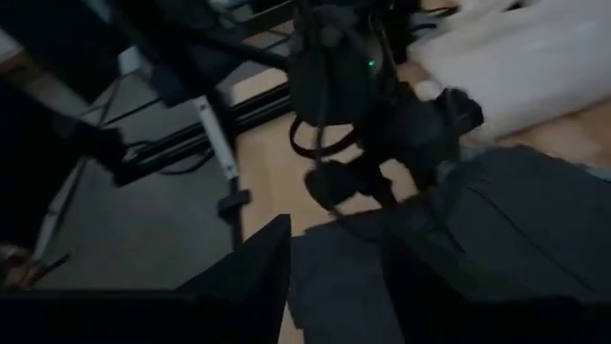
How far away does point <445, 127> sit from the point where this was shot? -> 25.6 cm
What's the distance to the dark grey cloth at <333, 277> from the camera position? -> 37.7 cm
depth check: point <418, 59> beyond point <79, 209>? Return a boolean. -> false
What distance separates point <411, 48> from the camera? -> 55.2 cm
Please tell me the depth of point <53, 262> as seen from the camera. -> 170.7 cm
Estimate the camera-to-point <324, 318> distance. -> 35.2 cm
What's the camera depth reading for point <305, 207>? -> 46.8 cm
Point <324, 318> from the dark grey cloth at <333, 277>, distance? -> 4.8 cm
